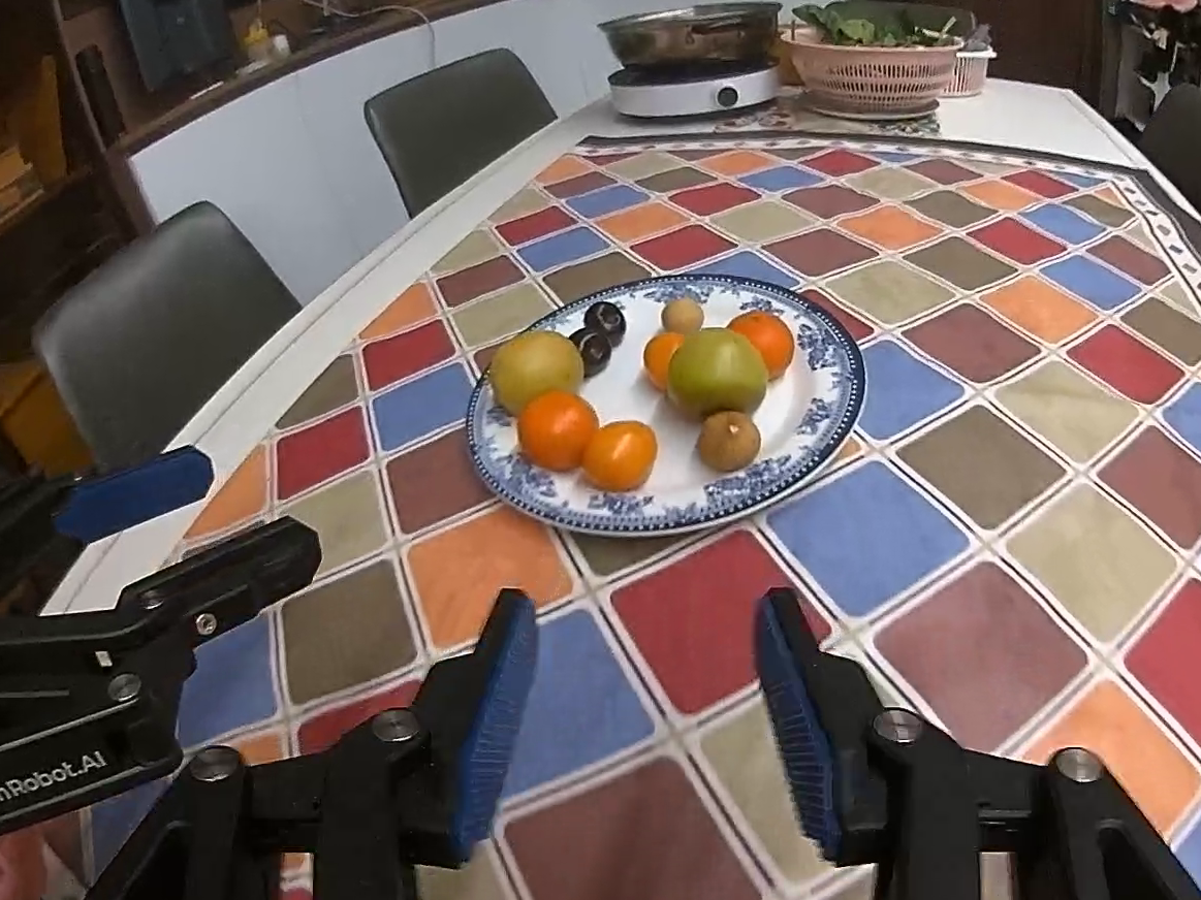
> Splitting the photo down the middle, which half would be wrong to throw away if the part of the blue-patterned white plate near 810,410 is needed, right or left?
right
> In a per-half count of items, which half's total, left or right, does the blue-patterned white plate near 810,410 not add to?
left
